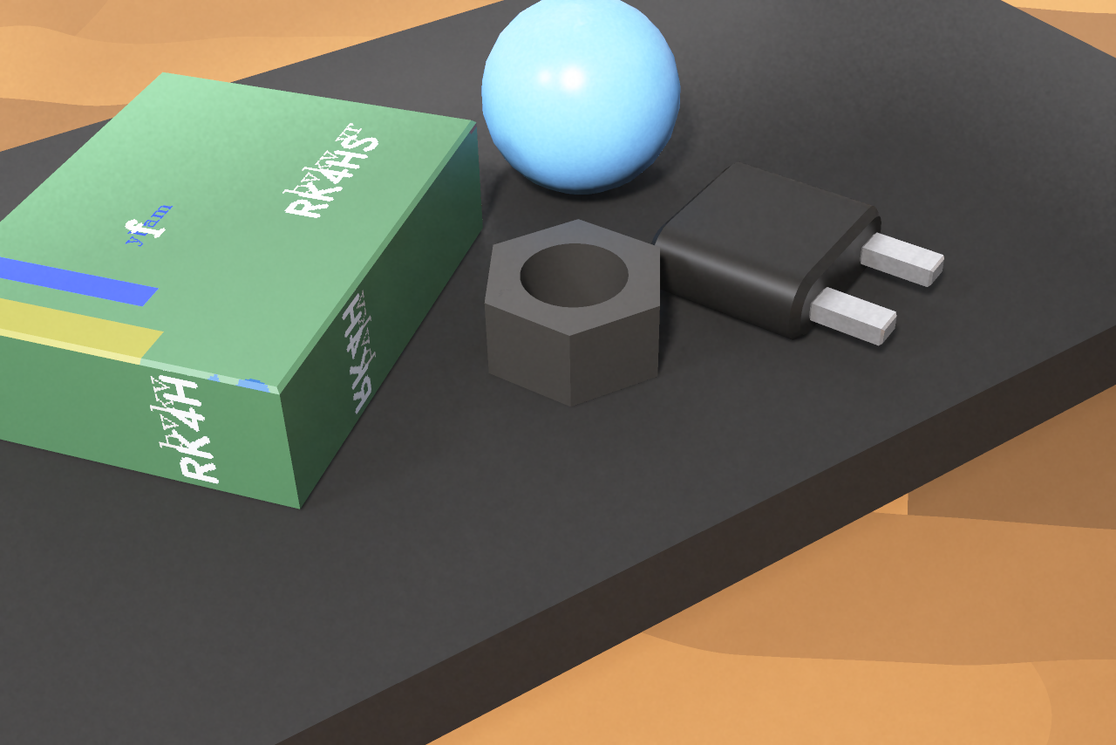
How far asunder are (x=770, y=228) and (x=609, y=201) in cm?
4.8

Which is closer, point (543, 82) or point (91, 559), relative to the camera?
point (91, 559)

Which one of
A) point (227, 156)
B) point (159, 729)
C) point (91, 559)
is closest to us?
point (159, 729)

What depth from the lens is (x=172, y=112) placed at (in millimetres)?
311

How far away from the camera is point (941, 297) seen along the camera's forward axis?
30.3 centimetres

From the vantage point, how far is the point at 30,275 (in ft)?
0.879

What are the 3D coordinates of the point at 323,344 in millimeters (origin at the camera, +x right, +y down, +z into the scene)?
(-40, -5, 255)

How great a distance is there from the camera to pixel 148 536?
0.256 m

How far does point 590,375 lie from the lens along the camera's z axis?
277 mm

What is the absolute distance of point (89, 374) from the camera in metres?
0.255

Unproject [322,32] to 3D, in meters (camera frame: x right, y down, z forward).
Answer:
(-0.068, -0.098, 0.435)

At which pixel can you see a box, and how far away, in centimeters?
(227, 280), 26.6 centimeters

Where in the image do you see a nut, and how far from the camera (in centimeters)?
(575, 337), 26.9 centimeters

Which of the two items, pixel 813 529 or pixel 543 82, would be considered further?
pixel 543 82

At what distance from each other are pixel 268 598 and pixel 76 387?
0.167ft

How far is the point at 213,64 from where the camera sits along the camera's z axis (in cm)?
42.1

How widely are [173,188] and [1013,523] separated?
0.170 m

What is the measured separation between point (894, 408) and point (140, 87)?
0.237 metres

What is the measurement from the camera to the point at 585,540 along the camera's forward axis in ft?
0.831
